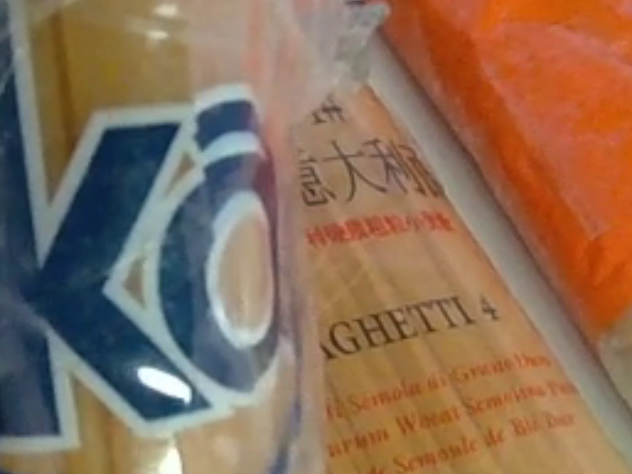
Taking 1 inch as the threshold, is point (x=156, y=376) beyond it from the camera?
Yes.
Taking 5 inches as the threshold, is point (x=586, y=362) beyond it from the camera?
Yes.
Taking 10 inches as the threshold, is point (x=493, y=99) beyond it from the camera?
No.
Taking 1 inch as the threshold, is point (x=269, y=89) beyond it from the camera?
Yes.
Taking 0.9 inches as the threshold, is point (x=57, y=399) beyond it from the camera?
Yes.
